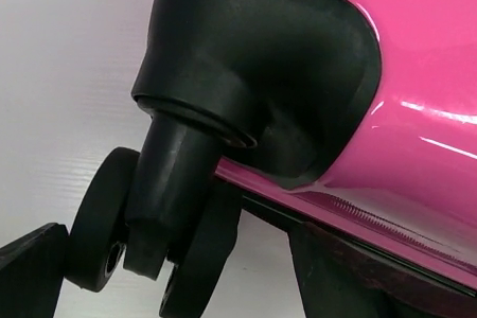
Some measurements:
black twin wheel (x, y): (149, 248)
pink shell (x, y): (447, 48)
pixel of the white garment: can't see any white garment
